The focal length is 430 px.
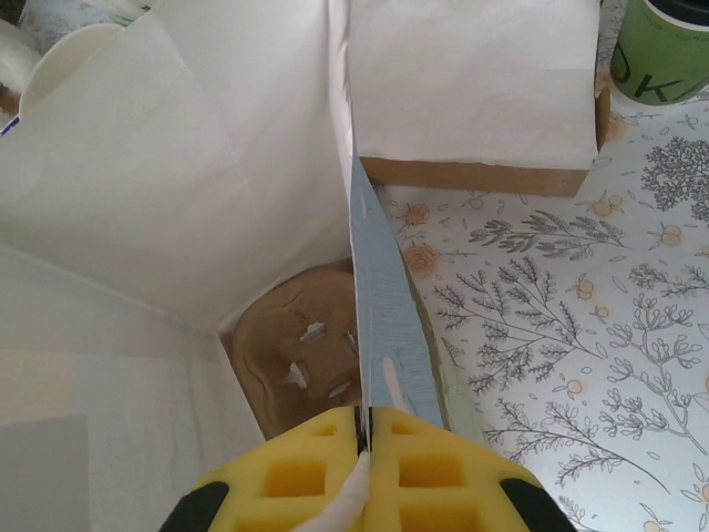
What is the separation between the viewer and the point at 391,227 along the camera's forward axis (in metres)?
0.350

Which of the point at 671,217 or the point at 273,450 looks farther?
the point at 671,217

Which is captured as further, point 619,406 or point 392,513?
point 619,406

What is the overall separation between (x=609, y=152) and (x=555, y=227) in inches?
2.84

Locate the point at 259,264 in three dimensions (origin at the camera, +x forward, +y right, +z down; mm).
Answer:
(290, -65, -1)

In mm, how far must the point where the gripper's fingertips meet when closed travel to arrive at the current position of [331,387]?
223

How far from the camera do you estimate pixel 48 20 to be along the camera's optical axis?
1.727 feet

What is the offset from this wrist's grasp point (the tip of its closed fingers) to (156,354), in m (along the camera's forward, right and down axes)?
(0.153, -0.116, 0.015)

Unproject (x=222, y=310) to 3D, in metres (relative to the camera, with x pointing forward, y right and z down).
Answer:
(0.308, -0.096, 0.032)

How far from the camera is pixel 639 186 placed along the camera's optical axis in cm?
31.2

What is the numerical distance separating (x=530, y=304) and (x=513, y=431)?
89 millimetres

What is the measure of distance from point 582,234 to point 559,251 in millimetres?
20

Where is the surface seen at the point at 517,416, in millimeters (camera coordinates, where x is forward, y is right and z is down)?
(294, 110, 103)

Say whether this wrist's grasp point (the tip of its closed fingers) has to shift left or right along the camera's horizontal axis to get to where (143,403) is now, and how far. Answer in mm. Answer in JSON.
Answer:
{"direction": "left", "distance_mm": 109}

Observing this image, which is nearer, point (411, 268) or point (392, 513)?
point (392, 513)

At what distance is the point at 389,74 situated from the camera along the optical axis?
1.106ft

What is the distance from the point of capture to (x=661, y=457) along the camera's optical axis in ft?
0.882

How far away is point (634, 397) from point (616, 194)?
0.143m

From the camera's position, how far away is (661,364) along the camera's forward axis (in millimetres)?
281

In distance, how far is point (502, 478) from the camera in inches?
2.47

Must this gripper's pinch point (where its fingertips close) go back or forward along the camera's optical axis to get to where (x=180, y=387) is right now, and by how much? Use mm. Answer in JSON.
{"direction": "forward", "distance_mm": 157}

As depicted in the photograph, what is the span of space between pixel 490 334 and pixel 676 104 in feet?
0.732

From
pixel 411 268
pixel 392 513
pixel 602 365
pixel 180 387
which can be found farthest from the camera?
pixel 411 268

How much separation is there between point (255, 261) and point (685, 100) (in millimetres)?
337

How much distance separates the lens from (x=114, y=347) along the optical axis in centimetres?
21.9

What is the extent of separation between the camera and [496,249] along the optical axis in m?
0.326

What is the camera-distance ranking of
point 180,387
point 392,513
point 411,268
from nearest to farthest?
point 392,513 → point 180,387 → point 411,268
